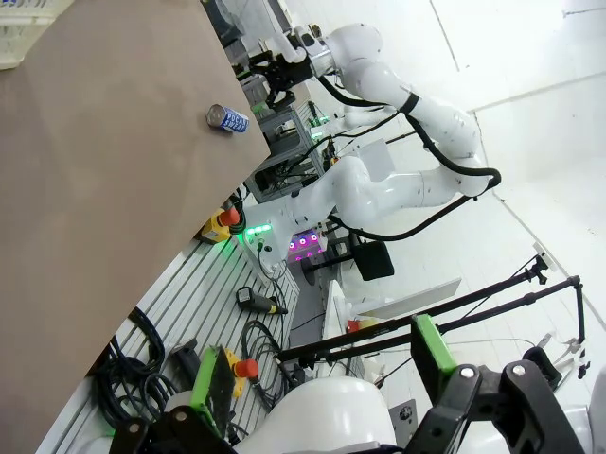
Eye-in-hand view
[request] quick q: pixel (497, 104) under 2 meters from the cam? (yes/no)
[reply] no
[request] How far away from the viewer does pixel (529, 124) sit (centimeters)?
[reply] 403.1 centimeters
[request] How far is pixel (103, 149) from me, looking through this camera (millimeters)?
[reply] 399 millimeters
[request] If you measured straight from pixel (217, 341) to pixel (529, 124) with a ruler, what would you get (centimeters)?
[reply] 512.8 centimeters
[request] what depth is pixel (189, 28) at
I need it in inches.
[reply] 29.4 inches
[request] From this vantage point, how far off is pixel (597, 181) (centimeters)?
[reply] 349.5 centimeters
